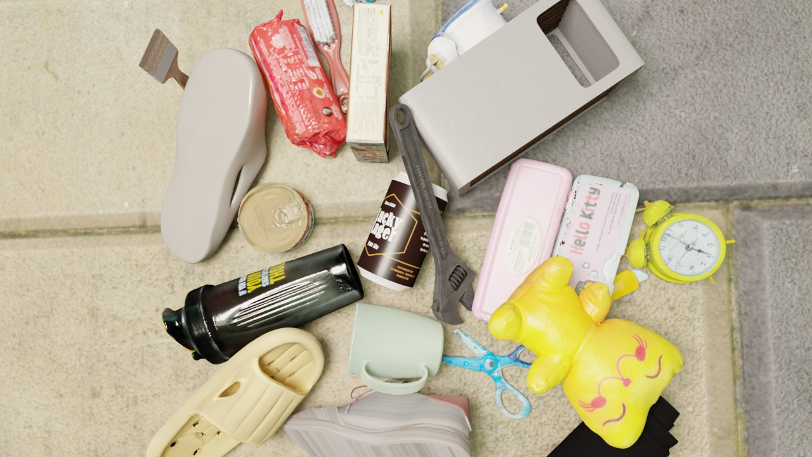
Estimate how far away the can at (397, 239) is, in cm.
68.5
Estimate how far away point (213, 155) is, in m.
0.675
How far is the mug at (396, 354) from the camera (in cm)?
66.7
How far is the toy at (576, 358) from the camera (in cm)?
61.3
